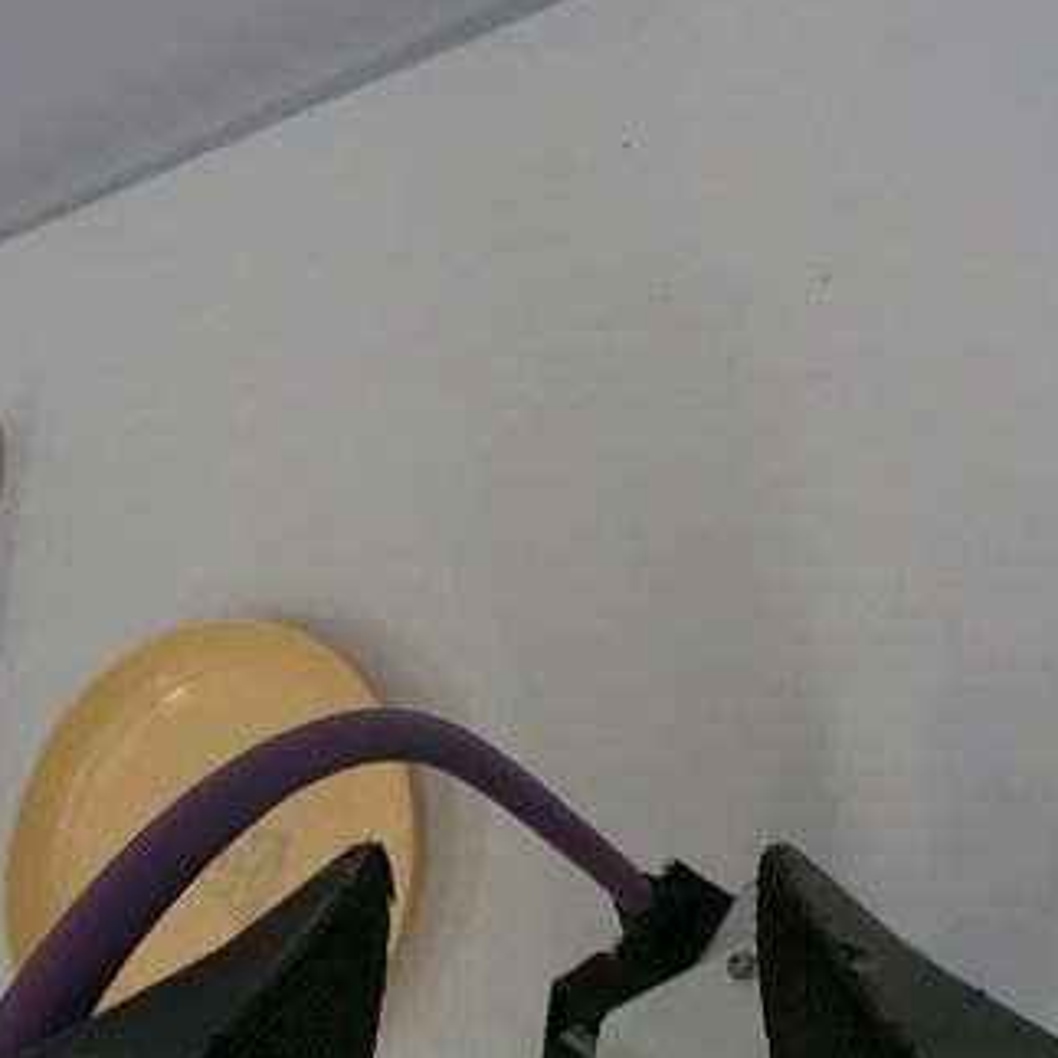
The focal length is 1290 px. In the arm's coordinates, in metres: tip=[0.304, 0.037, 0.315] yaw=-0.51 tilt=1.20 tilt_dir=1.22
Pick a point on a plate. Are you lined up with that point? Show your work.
Plate: pixel (207, 689)
Spot straight below the gripper: (929, 997)
Error right in the image ≈ -0.288 m
Error up in the image ≈ 0.132 m
Image right, in the arm's axes = (cos(yaw), sin(yaw)) = (cos(-0.51), sin(-0.51)) = (0.873, -0.488)
Image up, in the arm's axes = (-sin(yaw), cos(yaw)) = (0.488, 0.873)
Move = error right × image right + error up × image up = -0.288 × (0.873, -0.488) + 0.132 × (0.488, 0.873) = (-0.187, 0.256) m
Goal = tip + move = (0.304, 0.037) + (-0.187, 0.256) = (0.117, 0.293) m
Length of the move = √((-0.187)² + 0.256²) = 0.317 m
Lined up (within 0.02 m)? 0.317 ≥ 0.02, so no
